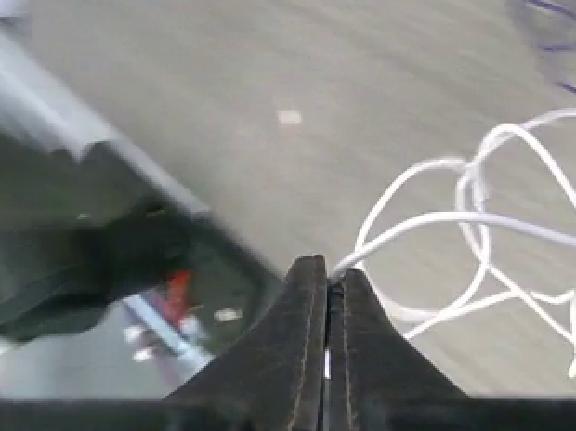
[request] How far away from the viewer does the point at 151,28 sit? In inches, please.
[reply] Depth: 19.6 in.
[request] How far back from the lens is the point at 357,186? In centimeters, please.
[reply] That's 40.2 cm.
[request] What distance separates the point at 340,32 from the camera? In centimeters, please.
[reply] 38.4 cm from the camera.
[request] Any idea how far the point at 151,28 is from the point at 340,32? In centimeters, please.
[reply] I'd say 16.9 cm.
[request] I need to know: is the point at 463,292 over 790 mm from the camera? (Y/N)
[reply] N
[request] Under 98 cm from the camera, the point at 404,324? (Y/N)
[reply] Y
